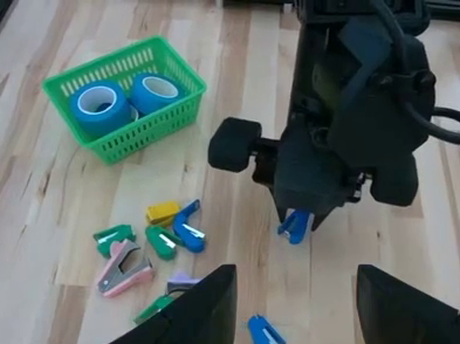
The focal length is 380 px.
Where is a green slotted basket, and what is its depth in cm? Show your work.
Position in the image: (149, 56)
Edge pixels: (69, 126), (188, 65)
Span in the image = √((188 - 69)² + (126 - 65)²) = 134 px
Physical span ≈ 15.1 cm
Depth = focal length · physical span / span in the image = 380 · 15.1 / 134 = 42.8 cm
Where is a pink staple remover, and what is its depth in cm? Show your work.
Position in the image: (115, 280)
Edge pixels: (111, 245), (129, 287)
Span in the image = √((129 - 111)² + (287 - 245)²) = 46 px
Physical span ≈ 4.6 cm
Depth = focal length · physical span / span in the image = 380 · 4.6 / 46 = 38.0 cm
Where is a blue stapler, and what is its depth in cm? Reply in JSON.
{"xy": [268, 339], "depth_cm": 35.0}
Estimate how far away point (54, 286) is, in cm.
37.3
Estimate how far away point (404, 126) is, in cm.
22.8
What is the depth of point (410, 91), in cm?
21.4
